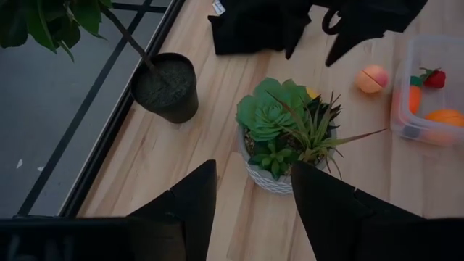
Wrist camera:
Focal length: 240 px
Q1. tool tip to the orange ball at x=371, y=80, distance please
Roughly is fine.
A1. 41cm

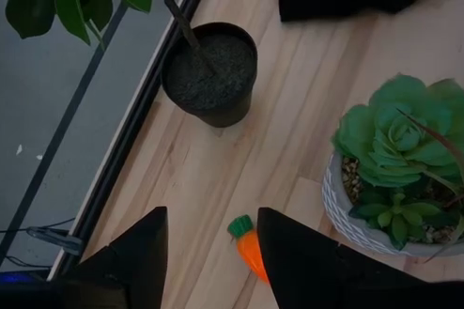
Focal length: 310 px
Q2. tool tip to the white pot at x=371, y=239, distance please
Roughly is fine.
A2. 20cm

